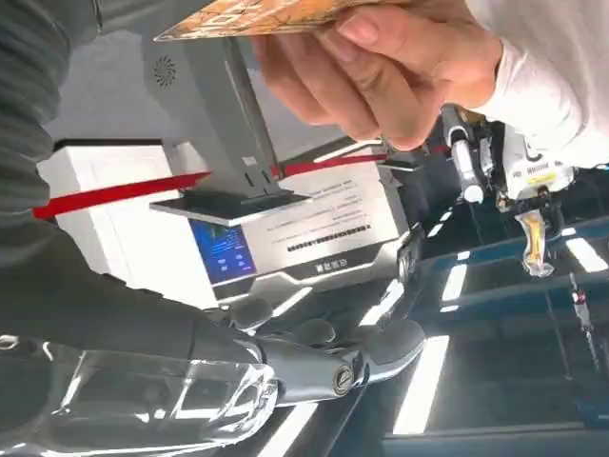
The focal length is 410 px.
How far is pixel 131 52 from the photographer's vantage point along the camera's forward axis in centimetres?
217.3

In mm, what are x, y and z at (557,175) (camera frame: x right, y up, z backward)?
(1146, 240, -1801)

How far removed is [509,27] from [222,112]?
1.004 meters

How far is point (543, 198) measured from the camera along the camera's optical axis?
1847mm

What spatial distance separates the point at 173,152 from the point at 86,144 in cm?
91.4

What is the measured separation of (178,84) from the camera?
1.326 metres

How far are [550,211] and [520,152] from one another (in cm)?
32.2

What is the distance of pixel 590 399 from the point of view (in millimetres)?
1668

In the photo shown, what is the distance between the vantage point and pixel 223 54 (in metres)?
1.481

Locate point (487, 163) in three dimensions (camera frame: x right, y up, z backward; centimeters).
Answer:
(89.4, 31.8, -196.1)

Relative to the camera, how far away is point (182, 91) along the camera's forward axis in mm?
1324

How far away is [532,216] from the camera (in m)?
1.797

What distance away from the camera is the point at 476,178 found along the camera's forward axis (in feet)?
6.413
